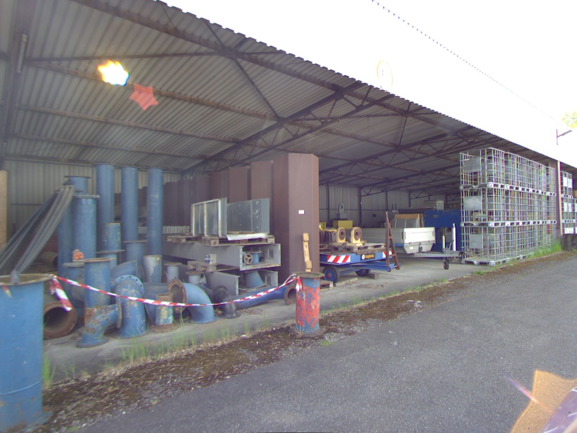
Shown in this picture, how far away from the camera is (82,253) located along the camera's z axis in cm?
512

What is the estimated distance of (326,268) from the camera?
7928 mm

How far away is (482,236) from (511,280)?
9.17 ft

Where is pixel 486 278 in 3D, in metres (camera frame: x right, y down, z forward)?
(4.72, 1.41, 8.46)

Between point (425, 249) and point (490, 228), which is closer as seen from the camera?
point (425, 249)

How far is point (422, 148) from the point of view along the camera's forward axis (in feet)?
62.8

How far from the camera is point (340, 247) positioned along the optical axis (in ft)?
26.6

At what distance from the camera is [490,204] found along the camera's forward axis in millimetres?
11645

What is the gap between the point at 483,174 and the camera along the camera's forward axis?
1185 cm

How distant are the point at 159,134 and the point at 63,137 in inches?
134

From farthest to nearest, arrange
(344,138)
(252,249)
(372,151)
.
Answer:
(372,151), (344,138), (252,249)

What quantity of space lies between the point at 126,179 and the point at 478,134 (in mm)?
15830

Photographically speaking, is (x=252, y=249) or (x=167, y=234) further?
(x=167, y=234)

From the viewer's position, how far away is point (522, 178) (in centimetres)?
1402

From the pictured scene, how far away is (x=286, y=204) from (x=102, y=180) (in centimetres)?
357

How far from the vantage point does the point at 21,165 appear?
48.9 ft

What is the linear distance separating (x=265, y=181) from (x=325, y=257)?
207 cm

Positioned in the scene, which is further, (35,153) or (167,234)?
(35,153)

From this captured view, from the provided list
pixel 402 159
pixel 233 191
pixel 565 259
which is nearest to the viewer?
pixel 233 191

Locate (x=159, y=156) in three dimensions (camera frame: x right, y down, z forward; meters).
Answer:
(-5.90, -2.68, 16.56)

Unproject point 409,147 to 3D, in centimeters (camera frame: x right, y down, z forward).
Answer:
(619, -342, 1822)

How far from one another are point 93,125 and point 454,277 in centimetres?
1217

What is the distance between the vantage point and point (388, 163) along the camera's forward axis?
857 inches
